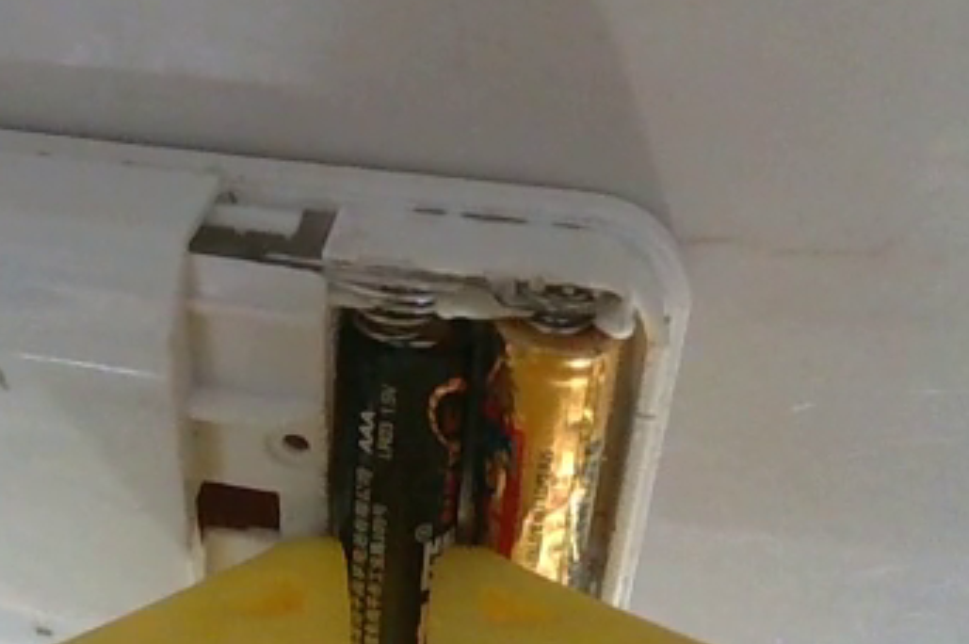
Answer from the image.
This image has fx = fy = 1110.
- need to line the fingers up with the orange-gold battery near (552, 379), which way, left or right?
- Right!
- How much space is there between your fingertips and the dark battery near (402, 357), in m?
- approx 0.026 m
